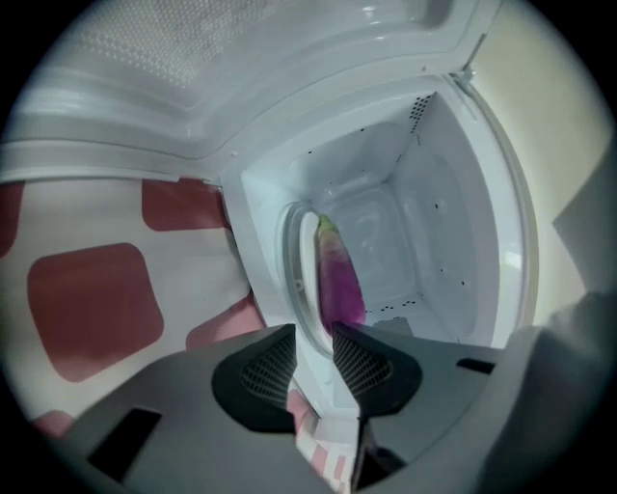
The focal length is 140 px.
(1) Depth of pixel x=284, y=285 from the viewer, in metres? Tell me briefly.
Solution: The picture puts pixel x=284, y=285 at a depth of 0.127 m.
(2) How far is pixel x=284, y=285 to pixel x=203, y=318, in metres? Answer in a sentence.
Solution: The segment joining pixel x=284, y=285 and pixel x=203, y=318 has a length of 0.073 m.
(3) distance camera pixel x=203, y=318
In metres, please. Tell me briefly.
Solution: The camera is separated from pixel x=203, y=318 by 0.093 m.
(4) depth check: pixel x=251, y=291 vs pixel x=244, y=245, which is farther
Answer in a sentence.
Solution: Between pixel x=251, y=291 and pixel x=244, y=245, the object deeper in the scene is pixel x=251, y=291.
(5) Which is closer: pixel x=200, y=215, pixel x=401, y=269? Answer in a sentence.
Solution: Looking at pixel x=200, y=215 and pixel x=401, y=269, the camera sits closer to pixel x=200, y=215.
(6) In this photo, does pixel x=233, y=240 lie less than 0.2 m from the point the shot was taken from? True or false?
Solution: True.
